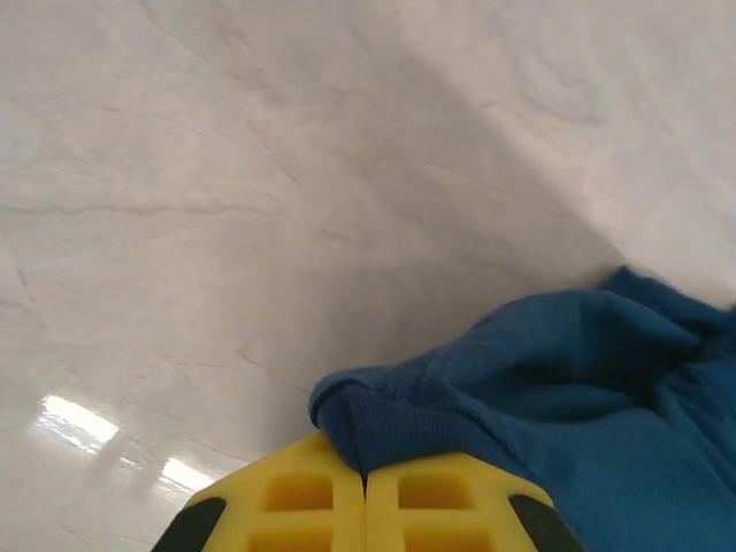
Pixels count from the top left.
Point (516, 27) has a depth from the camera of 0.272 metres.
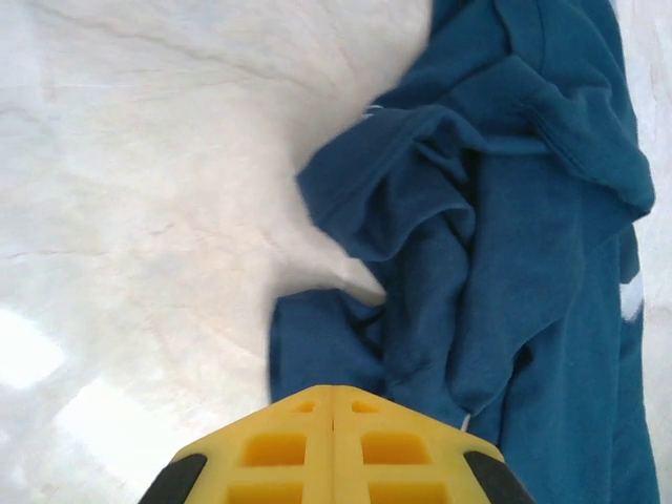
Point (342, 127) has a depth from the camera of 0.221 metres.
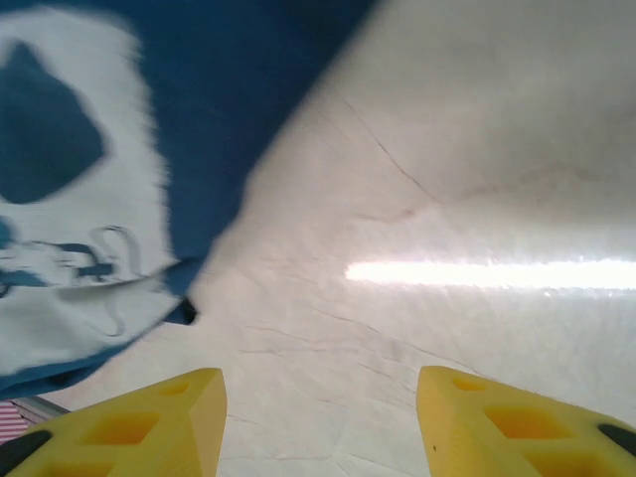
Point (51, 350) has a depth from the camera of 0.206 metres.
